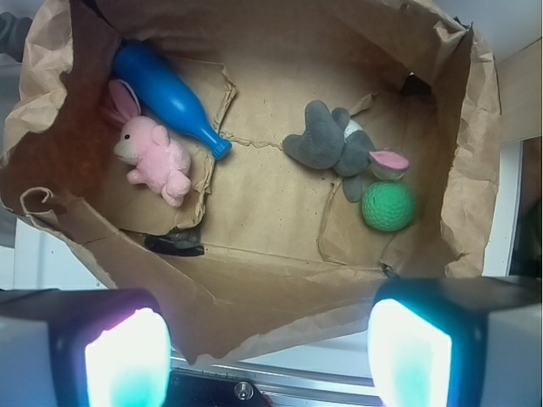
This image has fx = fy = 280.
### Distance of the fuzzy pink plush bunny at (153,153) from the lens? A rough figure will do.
Its depth is about 22 centimeters.

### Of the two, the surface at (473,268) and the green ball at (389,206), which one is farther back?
Looks like the green ball at (389,206).

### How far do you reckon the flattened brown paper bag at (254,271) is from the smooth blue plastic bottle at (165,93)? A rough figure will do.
Roughly 16 centimeters in a straight line.

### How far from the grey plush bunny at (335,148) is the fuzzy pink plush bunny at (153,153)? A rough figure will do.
14 centimeters

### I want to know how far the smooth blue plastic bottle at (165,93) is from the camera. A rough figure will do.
22 centimeters, roughly.

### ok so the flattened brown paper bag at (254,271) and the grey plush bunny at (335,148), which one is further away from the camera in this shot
I think the flattened brown paper bag.

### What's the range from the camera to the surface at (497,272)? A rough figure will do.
Around 25 centimeters.

